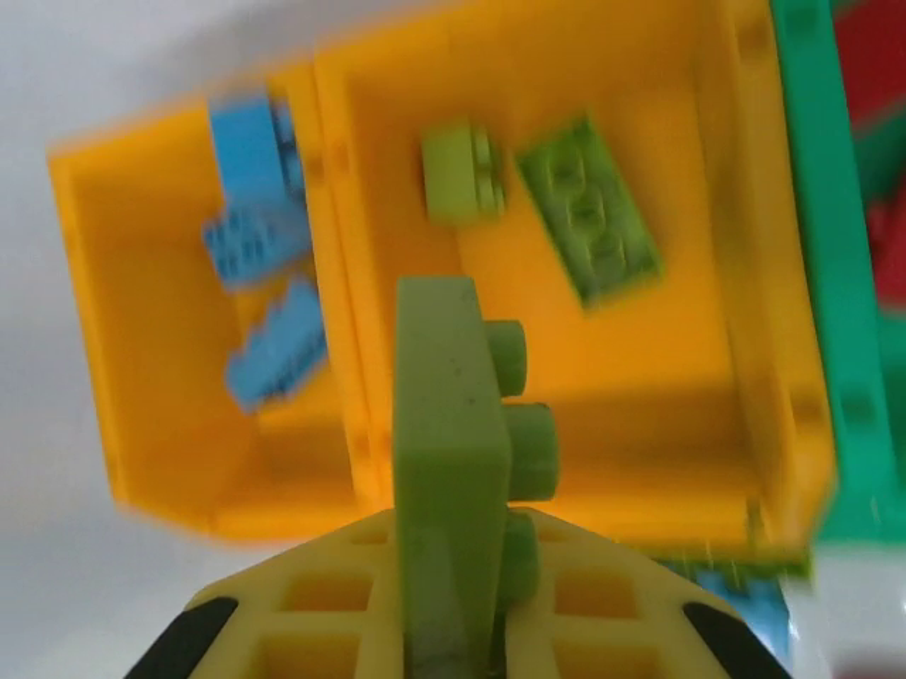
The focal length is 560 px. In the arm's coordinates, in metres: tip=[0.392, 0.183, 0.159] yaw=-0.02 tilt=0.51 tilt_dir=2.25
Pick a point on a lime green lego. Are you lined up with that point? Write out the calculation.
Lime green lego: at (453, 440)
Spot straight below the gripper: (573, 396)
Offset right in the picture ≈ 0.012 m (as if seen from straight overhead; perspective puts the point's pixel left of the landing spot)
Offset up in the picture ≈ 0.027 m (as if seen from straight overhead; perspective puts the point's pixel below the landing spot)
Picture right, in the arm's axes = (cos(yaw), sin(yaw)) = (cos(-0.02), sin(-0.02)) = (1.000, -0.020)
Picture up, in the arm's axes = (-sin(yaw), cos(yaw)) = (0.020, 1.000)
Move = offset right × picture right + offset up × picture up = 0.012 × (1.000, -0.020) + 0.027 × (0.020, 1.000) = (0.013, 0.027) m
Target = tip + move = (0.392, 0.183) + (0.013, 0.027) = (0.405, 0.210) m
Length of the move = √(0.013² + 0.027²) = 0.030 m
Lined up (within 0.02 m)? 0.030 ≥ 0.02, so no
